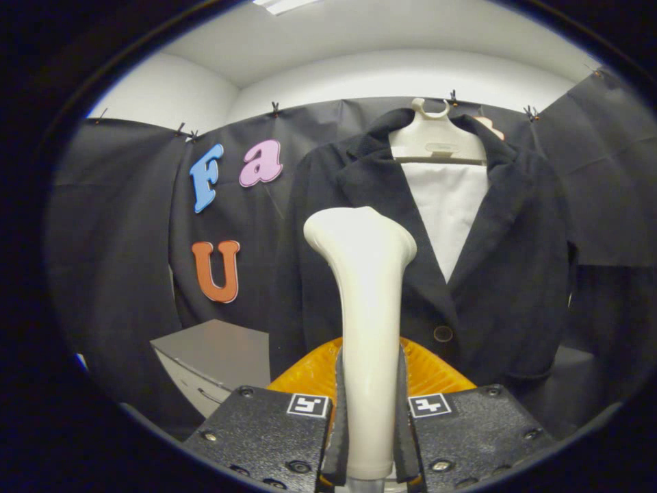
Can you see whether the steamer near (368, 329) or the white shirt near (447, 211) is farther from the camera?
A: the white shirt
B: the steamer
A

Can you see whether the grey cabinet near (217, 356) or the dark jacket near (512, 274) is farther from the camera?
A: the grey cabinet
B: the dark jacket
A

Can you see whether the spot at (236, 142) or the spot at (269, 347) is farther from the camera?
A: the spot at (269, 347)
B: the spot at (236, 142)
B

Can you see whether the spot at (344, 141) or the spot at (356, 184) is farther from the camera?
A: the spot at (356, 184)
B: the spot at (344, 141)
B

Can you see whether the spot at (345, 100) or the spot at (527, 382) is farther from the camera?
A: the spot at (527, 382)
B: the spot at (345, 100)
B

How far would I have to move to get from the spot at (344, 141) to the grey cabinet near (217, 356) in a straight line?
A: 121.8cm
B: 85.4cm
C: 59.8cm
C

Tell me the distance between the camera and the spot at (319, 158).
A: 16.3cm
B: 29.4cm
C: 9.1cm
B

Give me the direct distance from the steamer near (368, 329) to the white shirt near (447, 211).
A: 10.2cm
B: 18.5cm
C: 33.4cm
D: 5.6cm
B

